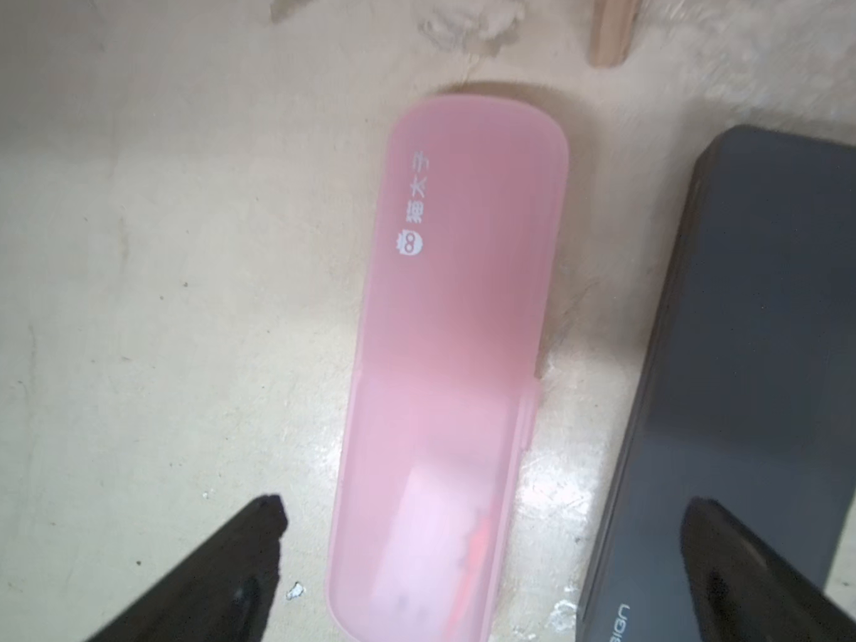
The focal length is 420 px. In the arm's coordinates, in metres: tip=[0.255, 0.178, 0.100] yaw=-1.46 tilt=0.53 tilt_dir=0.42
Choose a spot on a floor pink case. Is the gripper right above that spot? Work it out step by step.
Floor pink case: at (445, 387)
Going straight down, the gripper lands at: (519, 426)
Gap right in the picture: about -0.031 m
Gap up in the picture: about 0.013 m
Picture right, in the arm's axes = (cos(yaw), sin(yaw)) = (cos(-1.46), sin(-1.46)) = (0.111, -0.994)
Picture up, in the arm's axes = (-sin(yaw), cos(yaw)) = (0.994, 0.111)
Move = gap right * picture right + gap up * picture up = -0.031 * (0.111, -0.994) + 0.013 * (0.994, 0.111) = (0.009, 0.032) m
Goal = tip + move = (0.255, 0.178) + (0.009, 0.032) = (0.264, 0.210) m
Distance to move = sqrt(0.009^2 + 0.032^2) = 0.033 m
Lined up (within 0.02 m)? 0.033 >= 0.02, so no
